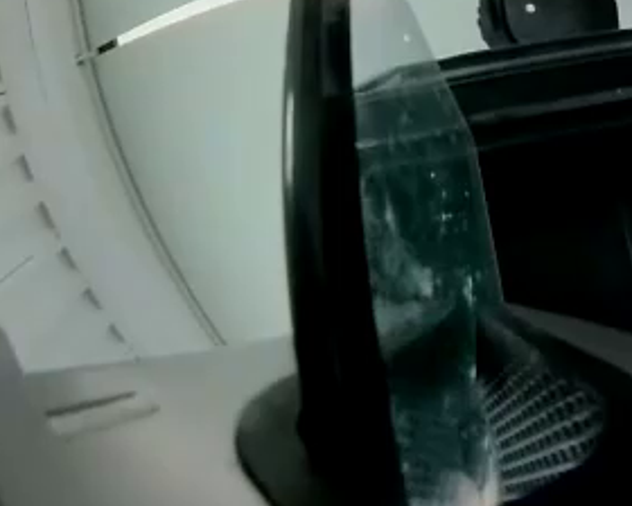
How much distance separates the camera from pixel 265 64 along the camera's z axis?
121.2 cm

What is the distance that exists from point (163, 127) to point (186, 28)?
0.452m

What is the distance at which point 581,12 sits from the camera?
0.559 metres

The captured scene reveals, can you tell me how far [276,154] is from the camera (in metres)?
1.410

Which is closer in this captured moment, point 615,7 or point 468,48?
point 615,7

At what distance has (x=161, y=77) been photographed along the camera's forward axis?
4.610 feet

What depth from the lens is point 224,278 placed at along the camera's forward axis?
192.0cm

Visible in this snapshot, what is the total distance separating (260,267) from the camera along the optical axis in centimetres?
178.4

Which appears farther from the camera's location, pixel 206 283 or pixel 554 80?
pixel 206 283

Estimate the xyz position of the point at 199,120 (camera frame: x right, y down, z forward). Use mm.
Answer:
(-517, -517, 1447)

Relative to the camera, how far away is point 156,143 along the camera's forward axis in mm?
1596

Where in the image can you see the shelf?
(583, 211)

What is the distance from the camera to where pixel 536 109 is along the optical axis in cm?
21.4

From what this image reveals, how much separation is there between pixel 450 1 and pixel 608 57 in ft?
3.406

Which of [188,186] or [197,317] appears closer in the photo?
[188,186]

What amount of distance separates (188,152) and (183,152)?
0.084 ft

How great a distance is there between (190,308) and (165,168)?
2.747ft

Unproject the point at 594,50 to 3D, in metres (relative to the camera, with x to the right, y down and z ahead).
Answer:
(0.212, -0.151, 0.171)
